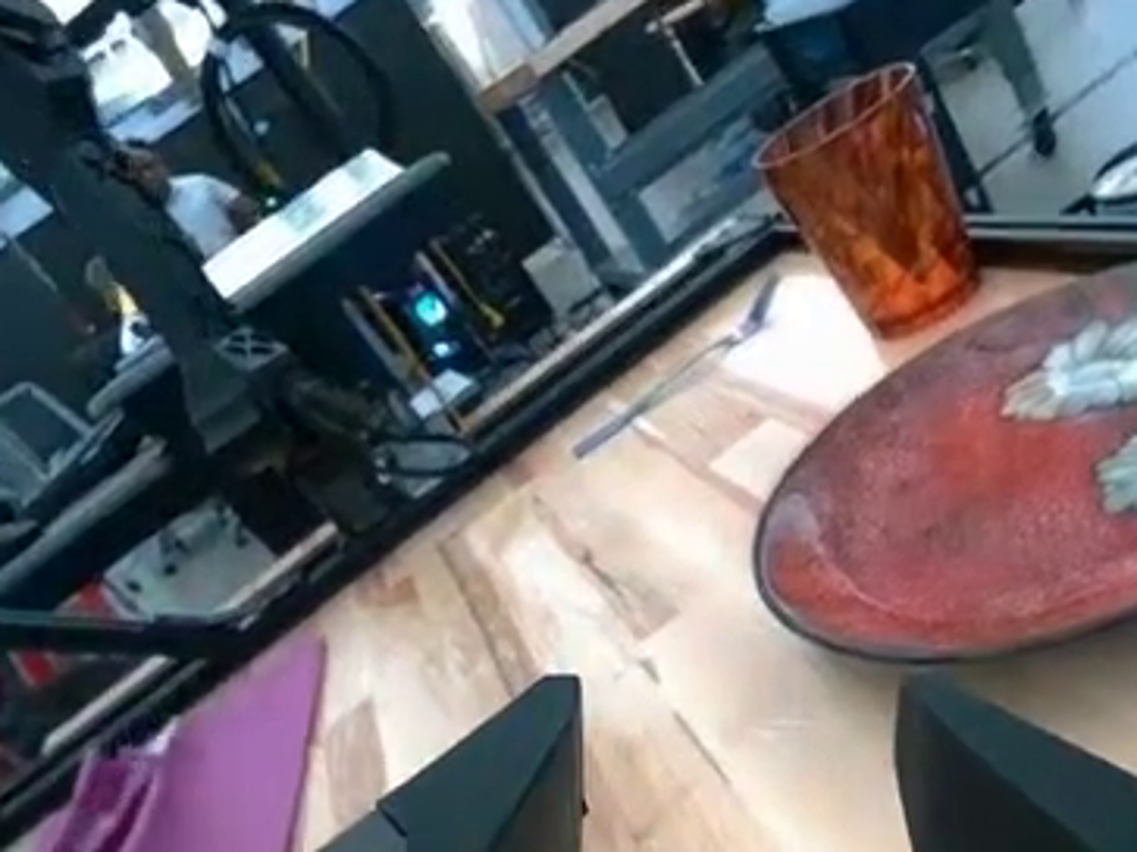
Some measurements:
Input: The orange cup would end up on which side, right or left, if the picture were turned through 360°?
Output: Right
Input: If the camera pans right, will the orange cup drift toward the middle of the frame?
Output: Yes
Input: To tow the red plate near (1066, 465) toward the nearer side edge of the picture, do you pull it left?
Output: No
